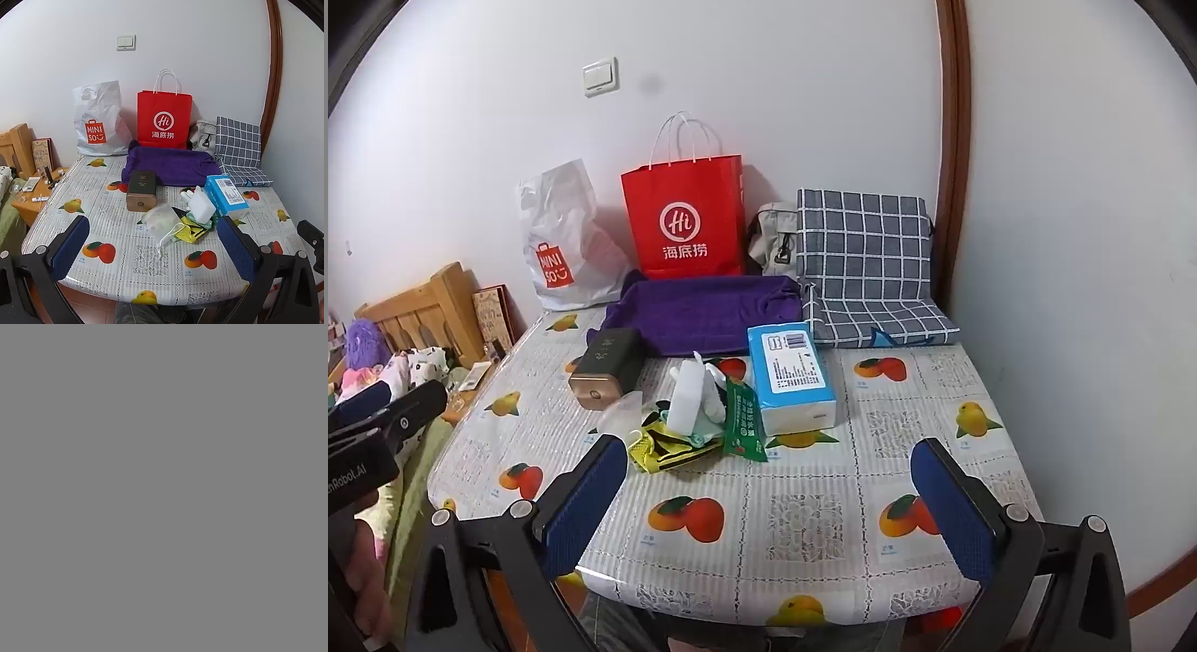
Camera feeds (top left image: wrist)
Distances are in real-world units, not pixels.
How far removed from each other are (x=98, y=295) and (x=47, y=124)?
2.942ft

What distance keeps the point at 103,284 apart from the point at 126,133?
1.844 ft

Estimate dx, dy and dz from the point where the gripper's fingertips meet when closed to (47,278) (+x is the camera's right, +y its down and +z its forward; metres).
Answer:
(-0.042, 0.006, -0.090)

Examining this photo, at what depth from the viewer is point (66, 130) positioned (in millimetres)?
742

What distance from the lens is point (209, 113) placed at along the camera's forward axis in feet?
2.466

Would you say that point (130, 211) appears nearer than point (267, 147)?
Yes

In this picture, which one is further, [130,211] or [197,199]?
[130,211]

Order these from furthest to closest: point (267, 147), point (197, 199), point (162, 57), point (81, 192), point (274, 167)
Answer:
point (267, 147), point (274, 167), point (162, 57), point (81, 192), point (197, 199)

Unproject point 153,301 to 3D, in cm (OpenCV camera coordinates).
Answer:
(-1.2, 28.3, 21.5)

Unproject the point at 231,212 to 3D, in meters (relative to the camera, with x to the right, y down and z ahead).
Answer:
(0.198, 0.138, 0.381)

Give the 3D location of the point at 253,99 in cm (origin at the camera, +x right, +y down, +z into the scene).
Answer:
(52.2, -36.1, 70.8)

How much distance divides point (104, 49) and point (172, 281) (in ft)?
2.952

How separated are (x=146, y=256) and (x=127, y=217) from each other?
0.129m

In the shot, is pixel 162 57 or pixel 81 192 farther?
pixel 162 57

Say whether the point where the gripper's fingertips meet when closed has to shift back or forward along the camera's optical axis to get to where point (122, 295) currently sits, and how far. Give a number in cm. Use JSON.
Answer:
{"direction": "forward", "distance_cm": 8.8}

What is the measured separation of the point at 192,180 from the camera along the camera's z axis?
1.693 feet

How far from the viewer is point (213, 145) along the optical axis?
0.685 m

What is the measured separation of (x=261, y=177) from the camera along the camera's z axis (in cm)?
58.2

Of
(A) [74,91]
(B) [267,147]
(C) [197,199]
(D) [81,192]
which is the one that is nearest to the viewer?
(C) [197,199]

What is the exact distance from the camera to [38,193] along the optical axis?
61.2 cm

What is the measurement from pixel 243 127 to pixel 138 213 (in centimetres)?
59.9

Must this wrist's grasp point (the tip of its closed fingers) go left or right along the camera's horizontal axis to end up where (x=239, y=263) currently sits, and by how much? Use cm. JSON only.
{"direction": "right", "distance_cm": 5.5}

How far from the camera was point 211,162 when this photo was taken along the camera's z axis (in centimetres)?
62.5

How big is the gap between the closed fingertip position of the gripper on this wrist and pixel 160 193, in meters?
0.370

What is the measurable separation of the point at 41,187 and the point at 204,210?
2.739 ft

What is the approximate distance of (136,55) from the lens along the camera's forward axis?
1.922 feet

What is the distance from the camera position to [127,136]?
0.654m
